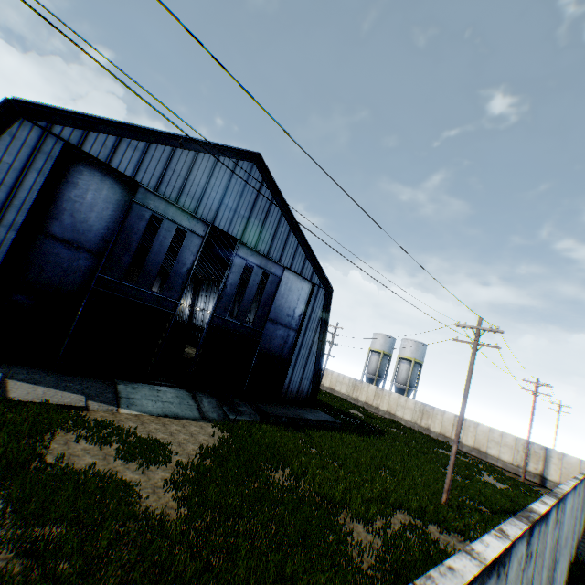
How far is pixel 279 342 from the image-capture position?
23.9m

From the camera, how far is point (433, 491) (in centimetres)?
1585

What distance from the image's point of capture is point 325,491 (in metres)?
11.6

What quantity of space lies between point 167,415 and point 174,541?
927 cm

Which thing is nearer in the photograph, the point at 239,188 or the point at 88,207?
the point at 88,207

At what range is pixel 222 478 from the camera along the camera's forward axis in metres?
10.1

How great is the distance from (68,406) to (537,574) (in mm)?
15744

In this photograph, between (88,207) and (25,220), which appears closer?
(25,220)

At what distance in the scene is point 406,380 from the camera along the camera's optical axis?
47.7 metres

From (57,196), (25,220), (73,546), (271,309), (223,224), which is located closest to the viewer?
(73,546)

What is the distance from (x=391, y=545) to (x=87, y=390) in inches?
551

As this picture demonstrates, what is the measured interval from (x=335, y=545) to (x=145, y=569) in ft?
16.3

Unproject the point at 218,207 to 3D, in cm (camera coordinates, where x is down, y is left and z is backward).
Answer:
(-568, 494, -1964)

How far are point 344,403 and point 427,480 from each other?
79.0ft

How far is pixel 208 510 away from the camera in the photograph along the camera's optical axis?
823 cm

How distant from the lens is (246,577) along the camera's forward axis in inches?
247

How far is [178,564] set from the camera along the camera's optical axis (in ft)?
20.9

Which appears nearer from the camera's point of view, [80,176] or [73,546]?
[73,546]

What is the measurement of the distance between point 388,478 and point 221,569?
1159cm

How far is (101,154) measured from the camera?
49.8 ft

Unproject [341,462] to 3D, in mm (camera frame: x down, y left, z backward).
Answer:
(9097, -2610, -15609)

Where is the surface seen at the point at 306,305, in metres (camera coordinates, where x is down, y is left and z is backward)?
(1.15, -1.23, -25.45)

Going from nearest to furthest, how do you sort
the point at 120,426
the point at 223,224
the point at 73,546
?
the point at 73,546 < the point at 120,426 < the point at 223,224
